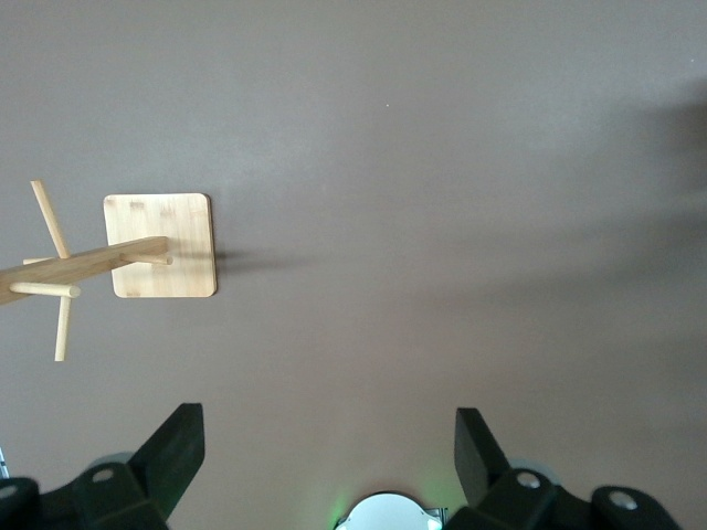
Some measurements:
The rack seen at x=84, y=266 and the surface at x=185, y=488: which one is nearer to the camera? surface at x=185, y=488
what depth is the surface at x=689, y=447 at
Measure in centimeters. 70.6
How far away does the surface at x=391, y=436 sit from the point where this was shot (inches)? 28.1
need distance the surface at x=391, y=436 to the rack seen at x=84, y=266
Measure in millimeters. 519
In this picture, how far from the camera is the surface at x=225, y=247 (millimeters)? 660
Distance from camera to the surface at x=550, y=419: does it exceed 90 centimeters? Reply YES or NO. NO
